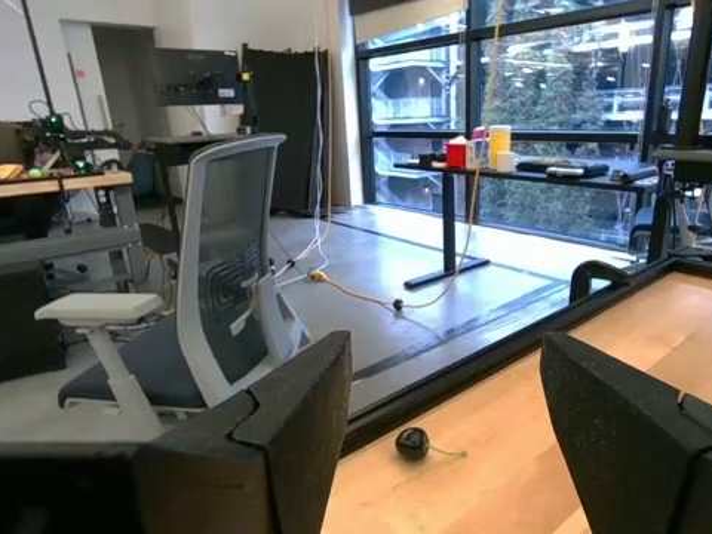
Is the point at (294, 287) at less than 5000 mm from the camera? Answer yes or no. Yes.
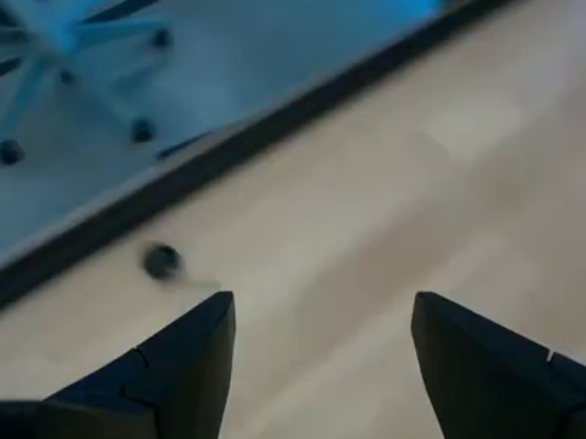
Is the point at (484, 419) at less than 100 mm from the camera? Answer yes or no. Yes.
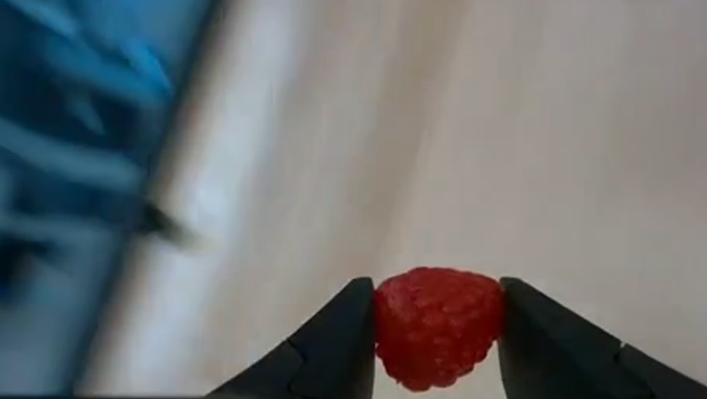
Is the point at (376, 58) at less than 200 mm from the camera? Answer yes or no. No.
